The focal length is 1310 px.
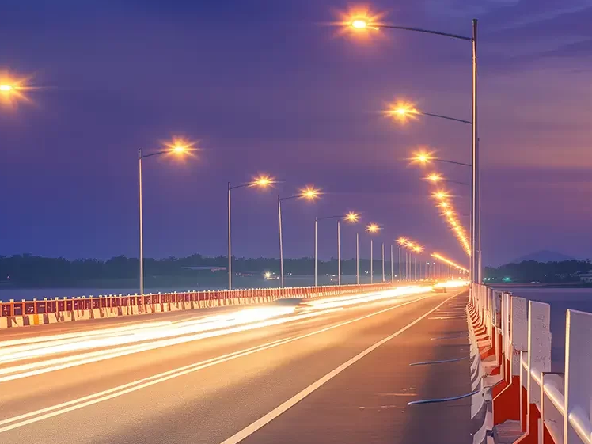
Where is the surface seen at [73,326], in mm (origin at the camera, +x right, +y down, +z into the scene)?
(-8893, 4172, 52105)

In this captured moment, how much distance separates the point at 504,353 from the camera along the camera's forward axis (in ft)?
51.2

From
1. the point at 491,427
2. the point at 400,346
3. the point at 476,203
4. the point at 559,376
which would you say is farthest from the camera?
the point at 476,203

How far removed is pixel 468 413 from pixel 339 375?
22.2 ft

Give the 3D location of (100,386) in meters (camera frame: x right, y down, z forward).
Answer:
(-3.22, 2.71, 21.45)

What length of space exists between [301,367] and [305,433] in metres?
11.1

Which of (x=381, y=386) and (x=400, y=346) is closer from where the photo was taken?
(x=381, y=386)

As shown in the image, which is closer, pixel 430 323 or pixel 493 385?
pixel 493 385

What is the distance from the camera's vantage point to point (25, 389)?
821 inches

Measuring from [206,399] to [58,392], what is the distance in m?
2.74

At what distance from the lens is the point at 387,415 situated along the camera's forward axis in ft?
55.8

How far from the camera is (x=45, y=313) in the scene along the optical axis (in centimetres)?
6042

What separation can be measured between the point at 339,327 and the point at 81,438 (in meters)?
34.1

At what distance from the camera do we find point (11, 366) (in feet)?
87.1

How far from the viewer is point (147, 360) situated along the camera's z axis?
1118 inches

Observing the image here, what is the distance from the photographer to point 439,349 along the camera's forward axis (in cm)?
3270

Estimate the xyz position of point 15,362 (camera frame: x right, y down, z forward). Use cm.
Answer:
(-598, 299, 2783)

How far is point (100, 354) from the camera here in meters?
30.3

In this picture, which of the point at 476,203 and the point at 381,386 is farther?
the point at 476,203

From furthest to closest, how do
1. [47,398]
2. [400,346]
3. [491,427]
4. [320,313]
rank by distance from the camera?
[320,313] > [400,346] > [47,398] > [491,427]

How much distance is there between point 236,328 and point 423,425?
31.1 metres

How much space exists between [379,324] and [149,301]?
30.6m

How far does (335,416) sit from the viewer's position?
16.7 m
